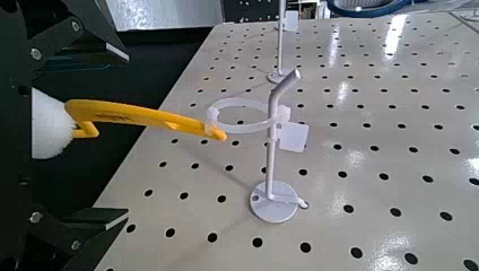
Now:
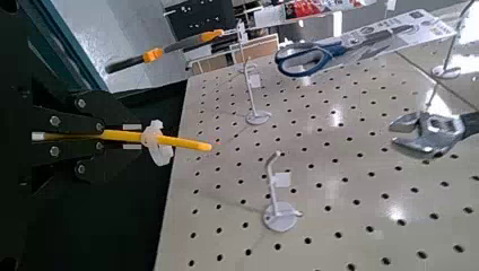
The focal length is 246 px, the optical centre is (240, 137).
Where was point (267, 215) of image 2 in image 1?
[255, 193]
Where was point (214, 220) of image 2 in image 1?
[182, 181]
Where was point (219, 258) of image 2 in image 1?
[170, 233]
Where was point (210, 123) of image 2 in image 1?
[222, 72]
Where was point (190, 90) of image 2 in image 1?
[212, 36]
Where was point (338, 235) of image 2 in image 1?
[355, 252]
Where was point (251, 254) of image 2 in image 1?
[216, 241]
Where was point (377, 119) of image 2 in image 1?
[449, 111]
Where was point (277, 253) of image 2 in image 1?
[254, 250]
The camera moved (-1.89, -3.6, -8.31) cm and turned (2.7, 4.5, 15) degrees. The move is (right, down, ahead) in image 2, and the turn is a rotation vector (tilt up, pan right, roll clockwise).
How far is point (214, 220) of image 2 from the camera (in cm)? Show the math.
Same point in image 1: (182, 181)
Lens distortion: small
Corrected for the turn = (182, 181) rotated by (-2.7, -4.5, -15) degrees = (176, 211)
Shift in x = 176 − 214 = -38 px
Pixels from centre = 176 − 240 = -64 px
Depth = (focal length × move right − pixels from centre × move ahead) / shift = (246 × (-1.89) − (-64) × (-8.31)) / (-38) = (-464.94 − 531.84) / (-38) = -996.78 / (-38) = 26.2 cm
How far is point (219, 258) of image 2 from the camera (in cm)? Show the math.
Same point in image 1: (170, 233)
Lens distortion: small
Corrected for the turn = (170, 233) rotated by (-2.7, -4.5, -15) degrees = (177, 267)
Shift in x = 177 − 219 = -42 px
Pixels from centre = 177 − 240 = -63 px
Depth = (focal length × move right − pixels from centre × move ahead) / shift = (246 × (-1.89) − (-63) × (-8.31)) / (-42) = (-464.94 − 523.53) / (-42) = -988.47 / (-42) = 23.5 cm
